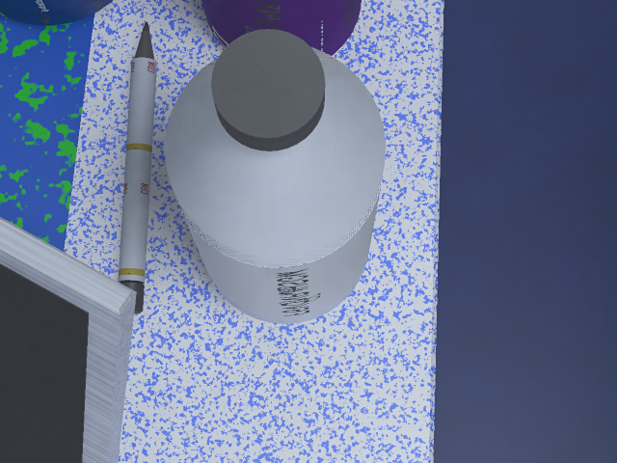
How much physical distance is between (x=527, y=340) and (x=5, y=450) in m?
0.948

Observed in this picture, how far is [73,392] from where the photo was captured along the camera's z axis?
0.408 metres

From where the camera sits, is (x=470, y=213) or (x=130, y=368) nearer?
(x=130, y=368)

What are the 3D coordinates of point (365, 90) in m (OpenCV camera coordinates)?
(0.018, -0.043, 0.426)

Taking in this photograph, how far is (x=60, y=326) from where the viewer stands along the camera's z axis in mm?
375

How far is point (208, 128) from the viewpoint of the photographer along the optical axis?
1.295 feet

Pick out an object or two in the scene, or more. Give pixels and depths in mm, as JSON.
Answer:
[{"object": "pen", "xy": [138, 169], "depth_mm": 558}]

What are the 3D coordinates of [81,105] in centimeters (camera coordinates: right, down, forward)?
(-9.4, -5.2, 57.4)

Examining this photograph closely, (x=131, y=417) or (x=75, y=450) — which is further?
(x=131, y=417)

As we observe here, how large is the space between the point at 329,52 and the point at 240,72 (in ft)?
0.677

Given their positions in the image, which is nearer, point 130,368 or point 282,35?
point 282,35

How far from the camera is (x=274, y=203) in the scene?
1.310ft

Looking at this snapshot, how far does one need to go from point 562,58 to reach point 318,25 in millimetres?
951

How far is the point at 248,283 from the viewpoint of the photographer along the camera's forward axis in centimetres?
47.4

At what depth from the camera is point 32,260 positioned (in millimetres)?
354

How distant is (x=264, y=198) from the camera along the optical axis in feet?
1.305

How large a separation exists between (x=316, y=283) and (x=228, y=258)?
4.7cm

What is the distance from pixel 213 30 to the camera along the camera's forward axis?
0.568 m
